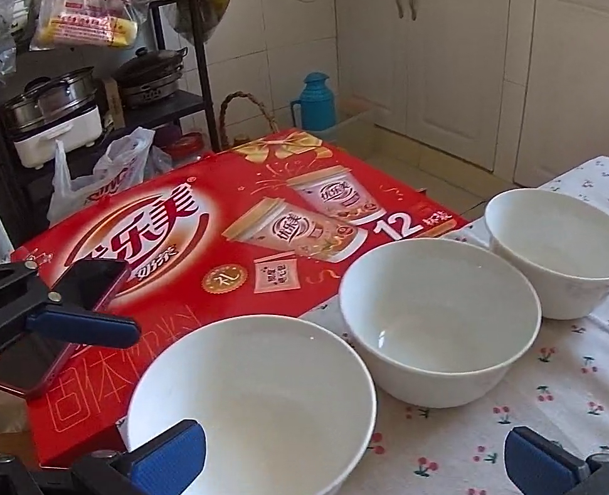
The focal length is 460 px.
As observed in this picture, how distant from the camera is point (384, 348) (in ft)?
0.887

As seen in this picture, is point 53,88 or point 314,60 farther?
point 314,60

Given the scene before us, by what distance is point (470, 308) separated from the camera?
26.7 cm

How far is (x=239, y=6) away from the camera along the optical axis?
1.480 metres

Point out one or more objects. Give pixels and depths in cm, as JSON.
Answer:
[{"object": "red box", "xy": [222, 241], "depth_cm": 44.7}]

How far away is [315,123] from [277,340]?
4.837 feet

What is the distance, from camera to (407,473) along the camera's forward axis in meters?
0.209

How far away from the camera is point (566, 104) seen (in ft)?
3.591

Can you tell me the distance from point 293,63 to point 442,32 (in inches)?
23.32

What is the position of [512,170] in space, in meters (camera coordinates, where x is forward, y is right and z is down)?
(1.348, 0.636, -0.258)

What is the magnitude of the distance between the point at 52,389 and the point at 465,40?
1405 millimetres

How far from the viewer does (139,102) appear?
1262 mm

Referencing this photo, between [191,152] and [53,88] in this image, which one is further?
[191,152]

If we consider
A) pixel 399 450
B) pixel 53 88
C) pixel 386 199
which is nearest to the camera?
pixel 399 450

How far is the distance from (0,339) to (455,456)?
22.8cm

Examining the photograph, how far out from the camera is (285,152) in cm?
58.4

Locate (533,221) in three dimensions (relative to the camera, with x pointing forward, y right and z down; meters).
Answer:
(0.316, 0.167, -0.023)

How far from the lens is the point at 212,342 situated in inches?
8.69
